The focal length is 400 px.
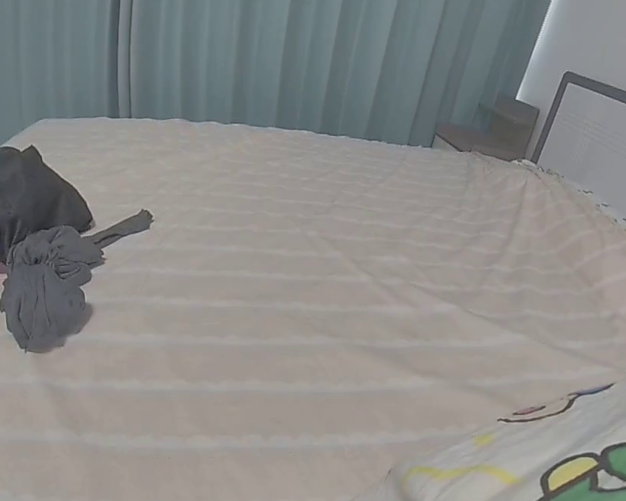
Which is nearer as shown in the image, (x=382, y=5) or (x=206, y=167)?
(x=206, y=167)

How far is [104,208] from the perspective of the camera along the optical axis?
2.680 feet

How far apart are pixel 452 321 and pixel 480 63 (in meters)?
1.610

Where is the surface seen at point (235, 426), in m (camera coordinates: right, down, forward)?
(-0.091, 0.185, 0.414)

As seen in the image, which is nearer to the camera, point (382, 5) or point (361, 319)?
point (361, 319)

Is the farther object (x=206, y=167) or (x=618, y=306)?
(x=206, y=167)

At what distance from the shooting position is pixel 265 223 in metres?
0.819

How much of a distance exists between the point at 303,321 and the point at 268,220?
0.315 metres

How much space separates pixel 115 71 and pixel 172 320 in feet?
4.481

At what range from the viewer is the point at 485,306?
24.86 inches

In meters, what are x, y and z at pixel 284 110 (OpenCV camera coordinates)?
(-0.134, -0.587, 1.699)

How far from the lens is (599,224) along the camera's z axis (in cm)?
80.9

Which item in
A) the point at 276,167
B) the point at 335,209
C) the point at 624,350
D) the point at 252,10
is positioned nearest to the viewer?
the point at 624,350

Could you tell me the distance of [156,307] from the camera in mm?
574

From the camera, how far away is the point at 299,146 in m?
1.292

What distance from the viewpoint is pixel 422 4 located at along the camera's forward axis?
4.961 ft

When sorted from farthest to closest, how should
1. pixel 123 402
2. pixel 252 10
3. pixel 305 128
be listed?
pixel 305 128
pixel 252 10
pixel 123 402

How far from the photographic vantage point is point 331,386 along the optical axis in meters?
0.468

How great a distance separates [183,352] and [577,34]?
1.802 m

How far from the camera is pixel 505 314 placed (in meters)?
0.613

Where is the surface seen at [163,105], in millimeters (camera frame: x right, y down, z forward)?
(-621, -585, 1625)

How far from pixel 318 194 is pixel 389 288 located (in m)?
0.401

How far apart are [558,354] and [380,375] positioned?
0.295 metres
